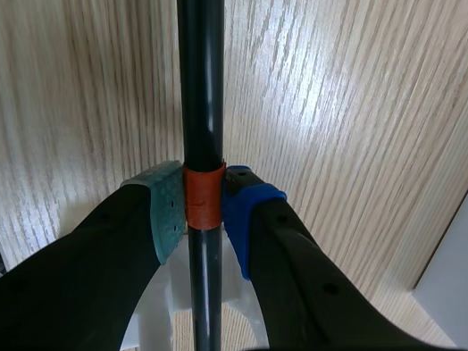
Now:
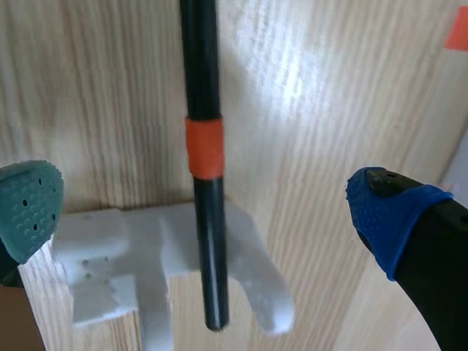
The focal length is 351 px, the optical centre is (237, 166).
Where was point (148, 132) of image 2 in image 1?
[157, 163]
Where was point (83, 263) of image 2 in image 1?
hidden
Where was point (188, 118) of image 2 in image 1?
moved
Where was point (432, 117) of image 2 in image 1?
[453, 146]
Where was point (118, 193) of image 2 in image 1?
hidden
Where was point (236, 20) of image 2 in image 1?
[253, 49]
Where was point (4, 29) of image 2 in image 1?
[7, 59]
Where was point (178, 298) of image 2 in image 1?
[181, 324]
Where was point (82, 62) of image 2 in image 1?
[89, 92]
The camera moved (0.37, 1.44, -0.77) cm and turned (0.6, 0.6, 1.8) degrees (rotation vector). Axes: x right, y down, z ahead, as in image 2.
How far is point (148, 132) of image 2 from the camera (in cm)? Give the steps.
Same point in image 1: (157, 163)
Lens distortion: small
Corrected for the turn = (157, 163) rotated by (-0.6, -0.6, -1.8) degrees = (153, 169)
Disparity in y = 169 - 132 = 37 px
Pixels from centre = 169 - 166 = 3 px
Depth = (focal length · move down - pixels from centre · move ahead) / disparity = (351 · 1.44 - 3 · (-0.77)) / 37 = (505.44 - (-2.31)) / 37 = 507.75 / 37 = 13.7 cm
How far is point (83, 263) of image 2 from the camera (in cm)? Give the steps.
Same point in image 1: hidden, so can't triangulate
Depth by eye ≈ 15.5 cm
